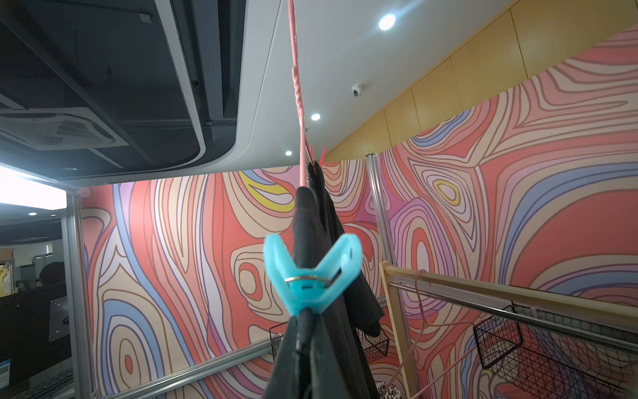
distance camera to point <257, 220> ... 79.0 cm.
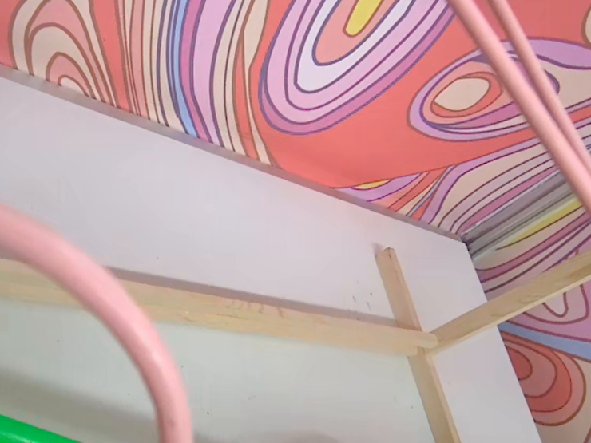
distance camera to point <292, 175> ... 78.3 cm.
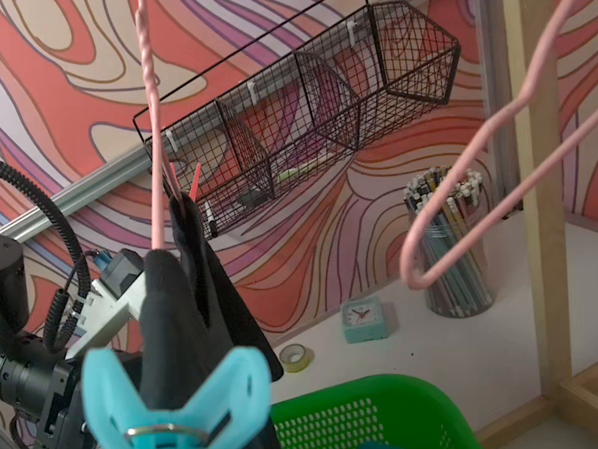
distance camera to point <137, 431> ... 6.8 cm.
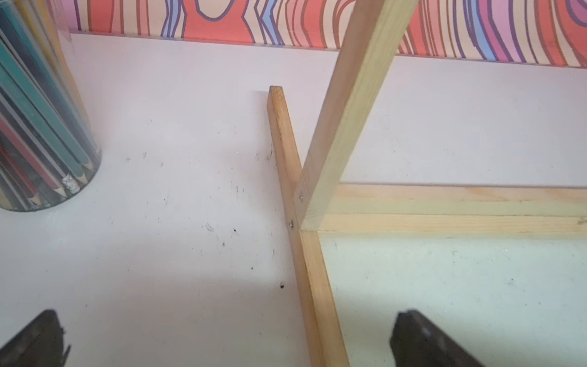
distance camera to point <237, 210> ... 24.5 cm.
